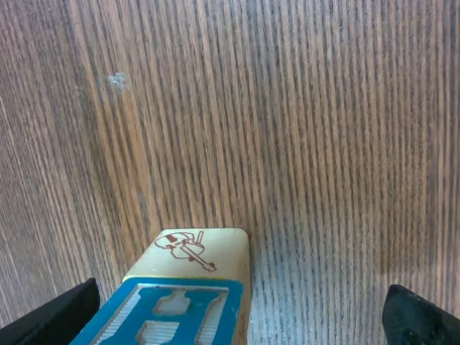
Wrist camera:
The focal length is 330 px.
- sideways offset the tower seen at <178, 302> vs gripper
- left: 1.3 centimetres
